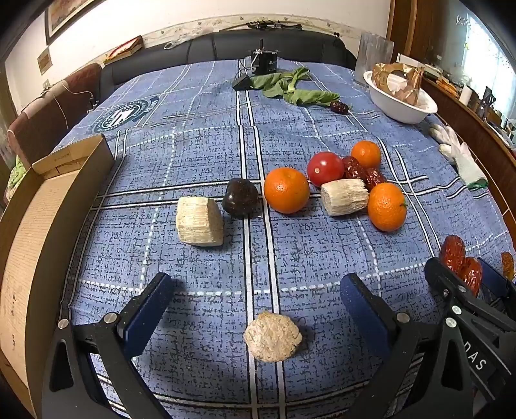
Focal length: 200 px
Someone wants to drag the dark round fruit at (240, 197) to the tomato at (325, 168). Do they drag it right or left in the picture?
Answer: Right
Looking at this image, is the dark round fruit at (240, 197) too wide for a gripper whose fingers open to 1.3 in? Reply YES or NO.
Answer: NO
